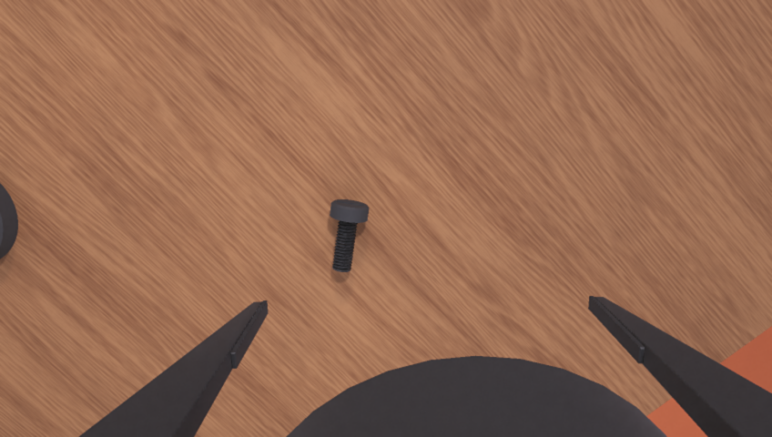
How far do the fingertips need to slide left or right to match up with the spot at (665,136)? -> Best guess: 0.202 m right.
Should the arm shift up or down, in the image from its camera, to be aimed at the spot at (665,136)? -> Camera frame says up.
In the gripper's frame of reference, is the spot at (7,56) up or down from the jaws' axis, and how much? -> Looks like 0.094 m up.
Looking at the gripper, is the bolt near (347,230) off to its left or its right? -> My answer: left.
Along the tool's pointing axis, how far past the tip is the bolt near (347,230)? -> 0.236 m in the pointing direction.
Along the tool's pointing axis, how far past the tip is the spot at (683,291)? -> Looks like 0.252 m.
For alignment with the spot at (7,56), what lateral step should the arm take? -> My estimate is 0.314 m left.
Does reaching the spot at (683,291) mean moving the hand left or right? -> Looks like right.
